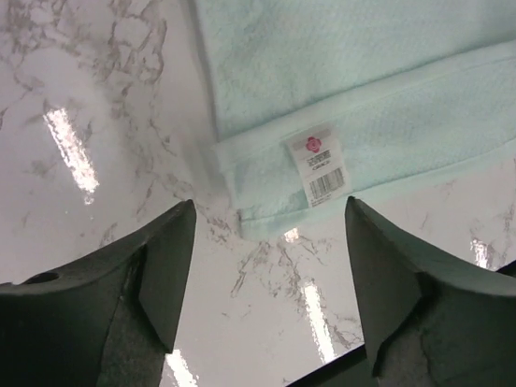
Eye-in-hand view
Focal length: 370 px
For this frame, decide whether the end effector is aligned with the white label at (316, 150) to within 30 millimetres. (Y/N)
N

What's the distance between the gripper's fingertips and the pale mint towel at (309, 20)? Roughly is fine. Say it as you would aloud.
one hundred twenty-five millimetres

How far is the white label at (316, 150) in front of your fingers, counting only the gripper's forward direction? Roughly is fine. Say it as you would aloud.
seventy-five millimetres

